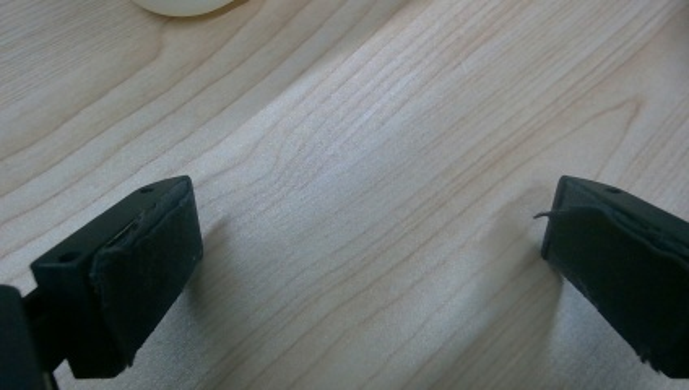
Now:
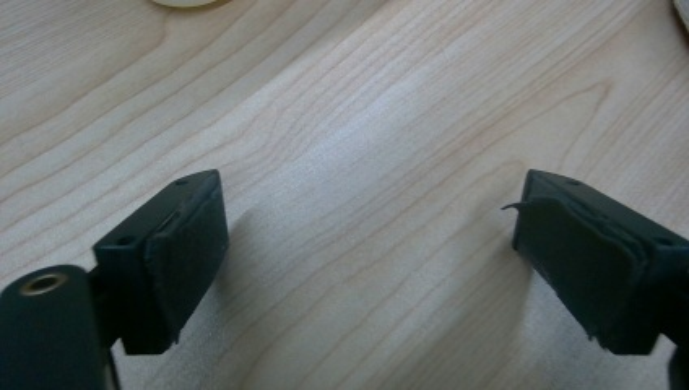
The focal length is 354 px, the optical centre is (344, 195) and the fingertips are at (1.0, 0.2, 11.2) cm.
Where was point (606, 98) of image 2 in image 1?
[637, 117]
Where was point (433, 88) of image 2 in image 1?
[450, 106]
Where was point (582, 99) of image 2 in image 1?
[611, 118]
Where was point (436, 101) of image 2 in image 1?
[454, 121]
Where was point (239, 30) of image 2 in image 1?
[241, 41]
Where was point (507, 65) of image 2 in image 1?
[530, 81]
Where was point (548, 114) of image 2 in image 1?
[575, 135]
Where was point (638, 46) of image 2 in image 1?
[668, 59]
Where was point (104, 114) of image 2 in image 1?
[98, 135]
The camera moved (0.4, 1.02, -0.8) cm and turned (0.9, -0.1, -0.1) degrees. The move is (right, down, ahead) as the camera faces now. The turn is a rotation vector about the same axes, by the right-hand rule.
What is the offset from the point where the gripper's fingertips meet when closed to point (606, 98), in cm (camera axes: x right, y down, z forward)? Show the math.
Same point in image 1: (637, 117)
Lens distortion: small
With the camera's turn undone = (637, 117) rotated by (-0.9, 0.1, 0.1) degrees = (637, 123)
Disparity in x = 637 - 606 = 31 px
Pixels from centre = 637 - 344 = 293 px
Depth = (focal length * move right - pixels from centre * move ahead) / disparity = (354 * 0.4 - 293 * (-0.8)) / 31 = (141.6 - (-234.4)) / 31 = 376 / 31 = 12.1 cm
Right of the camera ≈ 9.1 cm
Down from the camera ≈ -3.4 cm
Offset = (right, down, depth) - fingertips = (9.1, -3.4, 12.1) - (1.0, 0.2, 11.2) = (8.1, -3.6, 0.9) cm
Would closing now pinch that exact spot? no
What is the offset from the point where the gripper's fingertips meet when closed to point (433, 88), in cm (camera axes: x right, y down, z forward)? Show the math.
Same point in image 1: (450, 106)
Lens distortion: small
With the camera's turn undone = (450, 106) rotated by (-0.9, 0.1, 0.1) degrees = (450, 112)
Disparity in y = 112 - 88 = 24 px
Pixels from centre = 112 - 195 = -83 px
Depth = (focal length * move down - pixels from centre * move ahead) / disparity = (354 * 1.02 - (-83) * (-0.8)) / 24 = (361.08 - 66.4) / 24 = 294.68 / 24 = 12.3 cm
Right of the camera = (x - centre x) * depth / focal length = (433 - 344) * 12.3 / 354 = 3.1 cm
Down from the camera = (y - centre y) * depth / focal length = (88 - 195) * 12.3 / 354 = -3.7 cm
Offset = (right, down, depth) - fingertips = (3.1, -3.7, 12.3) - (1.0, 0.2, 11.2) = (2.1, -3.9, 1.1) cm
Would closing now pinch that exact spot? no
